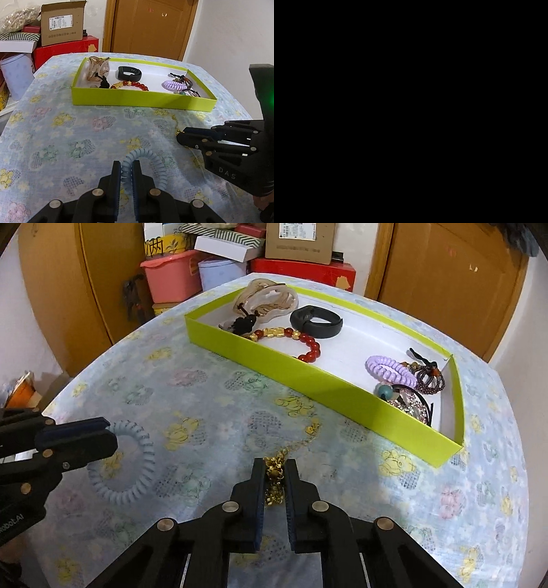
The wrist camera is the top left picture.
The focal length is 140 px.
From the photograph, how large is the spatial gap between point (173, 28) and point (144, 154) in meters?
1.342

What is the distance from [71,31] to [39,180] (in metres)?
0.789

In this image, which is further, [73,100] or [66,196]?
[73,100]

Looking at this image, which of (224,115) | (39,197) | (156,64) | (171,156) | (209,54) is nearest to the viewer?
(39,197)

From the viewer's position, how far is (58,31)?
1.924ft

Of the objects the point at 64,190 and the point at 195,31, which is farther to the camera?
the point at 195,31

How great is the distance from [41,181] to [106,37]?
1.016 meters

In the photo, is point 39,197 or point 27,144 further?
point 27,144

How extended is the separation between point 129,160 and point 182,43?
1.492 m

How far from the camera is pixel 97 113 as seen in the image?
8.12 inches

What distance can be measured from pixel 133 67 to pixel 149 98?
0.147 m

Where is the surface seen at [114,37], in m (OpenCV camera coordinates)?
(-0.154, -0.551, 0.919)

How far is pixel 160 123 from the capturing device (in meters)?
0.214

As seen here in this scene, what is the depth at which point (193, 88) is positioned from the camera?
34.0 cm

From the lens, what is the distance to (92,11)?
0.738m

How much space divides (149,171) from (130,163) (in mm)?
37

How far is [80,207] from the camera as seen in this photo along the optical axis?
2.21 inches

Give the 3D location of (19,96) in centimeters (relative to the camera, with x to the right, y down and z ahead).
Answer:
(-63.0, -10.4, 55.9)

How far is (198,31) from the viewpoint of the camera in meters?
1.240

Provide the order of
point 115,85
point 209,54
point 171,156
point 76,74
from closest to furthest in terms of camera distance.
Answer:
point 171,156
point 76,74
point 115,85
point 209,54

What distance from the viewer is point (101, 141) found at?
0.169m

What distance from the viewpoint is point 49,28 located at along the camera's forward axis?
0.545 metres

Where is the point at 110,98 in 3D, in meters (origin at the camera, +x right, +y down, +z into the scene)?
(-0.042, -0.020, 0.217)
